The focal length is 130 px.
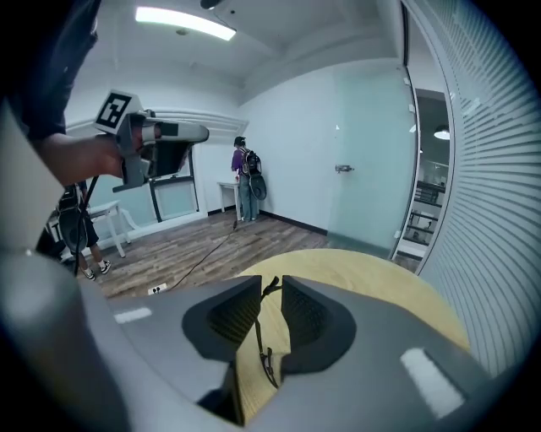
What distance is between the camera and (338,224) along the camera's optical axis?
5.240 feet

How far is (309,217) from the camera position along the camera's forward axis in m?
1.940

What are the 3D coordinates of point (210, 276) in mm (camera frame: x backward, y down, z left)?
(-1137, 628, 612)

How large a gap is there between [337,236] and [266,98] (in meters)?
2.644

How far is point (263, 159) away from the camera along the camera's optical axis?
7.606ft

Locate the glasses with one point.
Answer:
(259,330)

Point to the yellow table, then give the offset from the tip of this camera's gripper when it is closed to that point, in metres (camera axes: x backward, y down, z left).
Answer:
(381, 278), offset (-0.149, 0.118, -0.298)

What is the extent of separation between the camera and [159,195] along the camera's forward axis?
214.6 centimetres

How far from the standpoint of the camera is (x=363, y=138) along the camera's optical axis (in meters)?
1.114

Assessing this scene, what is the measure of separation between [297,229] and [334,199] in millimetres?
765

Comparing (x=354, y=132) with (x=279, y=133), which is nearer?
(x=354, y=132)

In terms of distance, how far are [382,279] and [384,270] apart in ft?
0.139

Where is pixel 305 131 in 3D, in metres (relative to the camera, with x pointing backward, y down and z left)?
(-1.599, -1.177, -0.477)

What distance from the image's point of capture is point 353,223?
1451mm

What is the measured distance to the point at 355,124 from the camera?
3.684 ft

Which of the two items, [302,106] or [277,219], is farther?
[277,219]

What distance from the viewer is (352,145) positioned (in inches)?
48.21

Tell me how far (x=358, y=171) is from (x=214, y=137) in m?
2.799

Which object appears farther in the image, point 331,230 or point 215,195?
point 215,195
